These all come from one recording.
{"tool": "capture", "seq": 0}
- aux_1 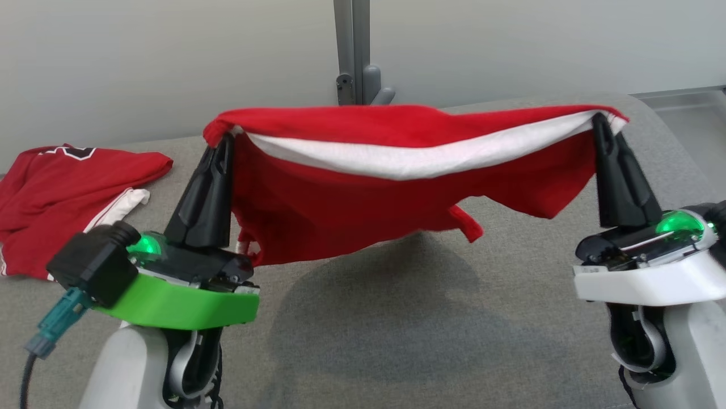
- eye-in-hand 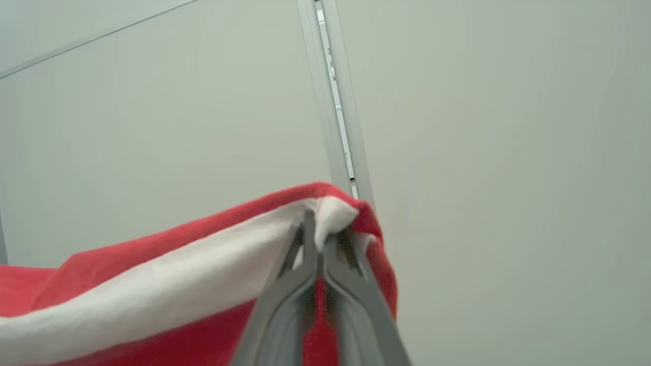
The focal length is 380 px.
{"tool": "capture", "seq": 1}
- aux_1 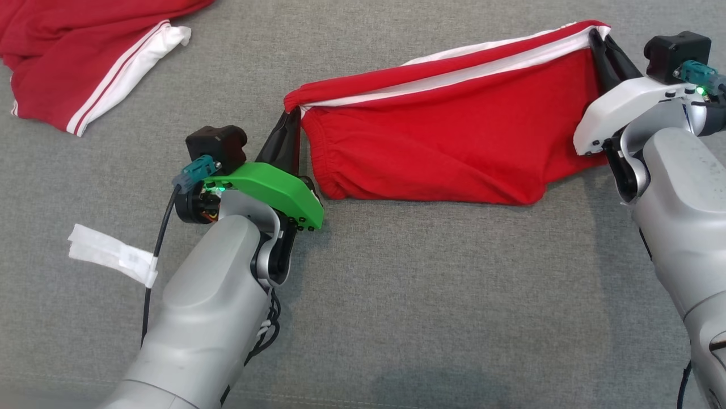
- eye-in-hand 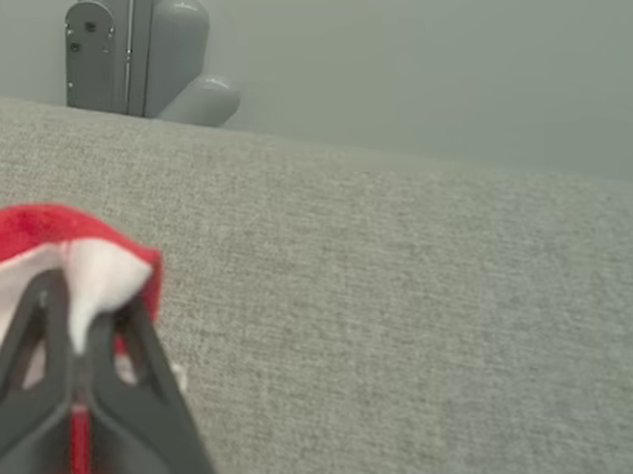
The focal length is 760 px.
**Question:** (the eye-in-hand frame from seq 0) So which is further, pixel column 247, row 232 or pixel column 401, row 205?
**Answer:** Pixel column 401, row 205, I'd say.

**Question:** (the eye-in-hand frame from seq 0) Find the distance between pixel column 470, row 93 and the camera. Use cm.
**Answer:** 74.1 centimeters or so.

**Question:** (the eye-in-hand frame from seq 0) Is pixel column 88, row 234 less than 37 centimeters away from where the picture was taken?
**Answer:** No.

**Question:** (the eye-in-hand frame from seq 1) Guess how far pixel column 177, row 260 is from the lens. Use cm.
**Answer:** The depth is 19.1 centimeters.

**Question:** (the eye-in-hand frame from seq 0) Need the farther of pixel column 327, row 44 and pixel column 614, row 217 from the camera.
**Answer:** Pixel column 327, row 44 is further.

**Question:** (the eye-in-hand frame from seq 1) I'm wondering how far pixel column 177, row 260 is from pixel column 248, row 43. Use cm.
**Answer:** 38.7 centimeters

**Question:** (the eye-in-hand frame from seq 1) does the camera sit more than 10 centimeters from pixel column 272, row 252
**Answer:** Yes.

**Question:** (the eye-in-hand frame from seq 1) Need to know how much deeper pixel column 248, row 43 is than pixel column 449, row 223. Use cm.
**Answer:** Approximately 32.2 centimeters.

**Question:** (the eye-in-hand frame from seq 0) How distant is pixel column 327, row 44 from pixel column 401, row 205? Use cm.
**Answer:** Estimated: 37.0 centimeters.

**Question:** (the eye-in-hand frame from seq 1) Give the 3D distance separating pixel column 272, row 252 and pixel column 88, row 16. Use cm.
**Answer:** Just about 38.6 centimeters.

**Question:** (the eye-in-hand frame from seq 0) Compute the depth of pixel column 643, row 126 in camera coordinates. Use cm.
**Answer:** It's 67.0 centimeters away.

